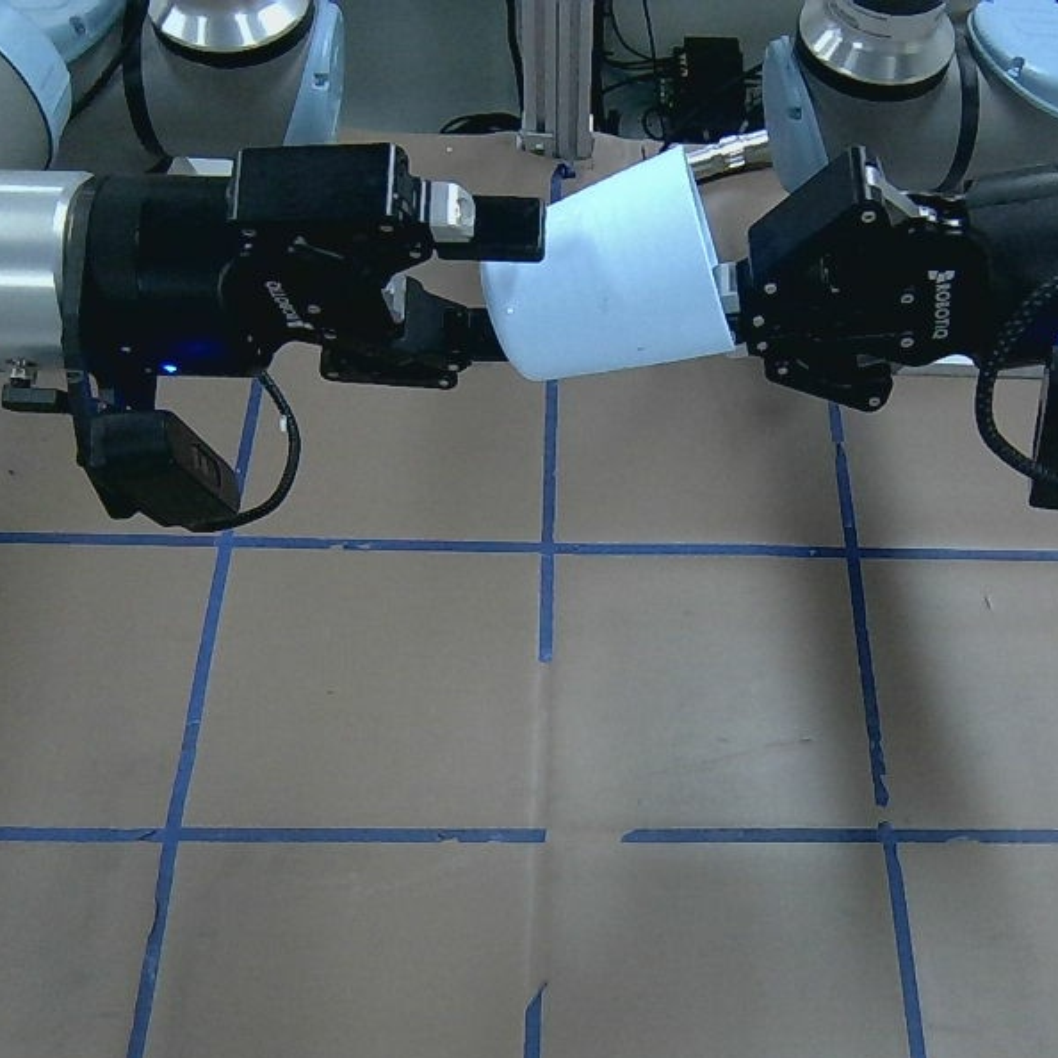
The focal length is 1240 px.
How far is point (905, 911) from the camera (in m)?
0.84
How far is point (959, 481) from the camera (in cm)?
102.6
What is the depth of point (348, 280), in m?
0.45
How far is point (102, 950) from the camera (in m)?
0.80
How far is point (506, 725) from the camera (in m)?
0.89
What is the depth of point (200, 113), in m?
0.92
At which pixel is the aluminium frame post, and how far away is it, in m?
(558, 36), 1.092 m
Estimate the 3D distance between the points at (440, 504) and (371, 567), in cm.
7.9
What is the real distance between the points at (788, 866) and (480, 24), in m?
2.04
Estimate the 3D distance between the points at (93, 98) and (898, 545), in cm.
69.3
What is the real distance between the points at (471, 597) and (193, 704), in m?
0.21
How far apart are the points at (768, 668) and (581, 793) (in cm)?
17.3
